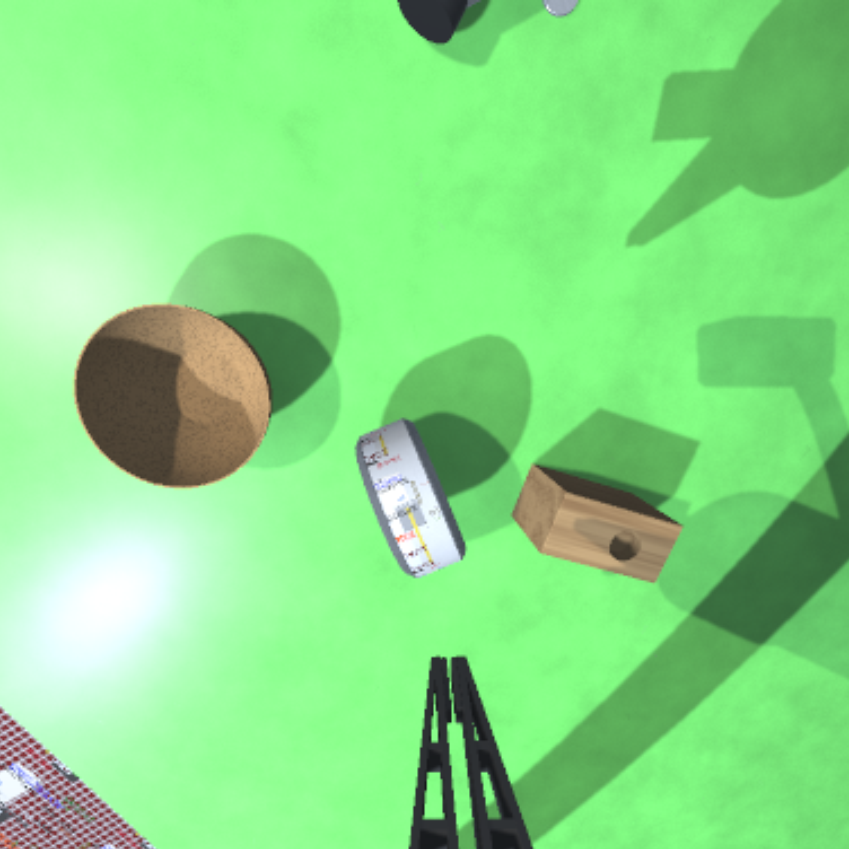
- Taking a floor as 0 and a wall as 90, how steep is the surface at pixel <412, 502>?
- Around 19°.
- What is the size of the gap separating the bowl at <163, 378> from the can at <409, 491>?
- Around 1.9 in.
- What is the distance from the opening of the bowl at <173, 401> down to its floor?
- Around 1.9 in.
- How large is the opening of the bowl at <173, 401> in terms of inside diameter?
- Around 3.6 in.
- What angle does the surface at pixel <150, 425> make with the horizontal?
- Around 54°.
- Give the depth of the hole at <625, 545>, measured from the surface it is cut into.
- Around 0.4 in.
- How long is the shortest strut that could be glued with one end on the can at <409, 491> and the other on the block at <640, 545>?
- Around 1.8 in.
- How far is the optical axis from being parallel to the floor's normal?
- Around 16°.
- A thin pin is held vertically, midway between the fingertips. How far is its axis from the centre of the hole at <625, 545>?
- Around 5.4 in.
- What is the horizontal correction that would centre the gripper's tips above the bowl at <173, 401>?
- Around 5.0 in.
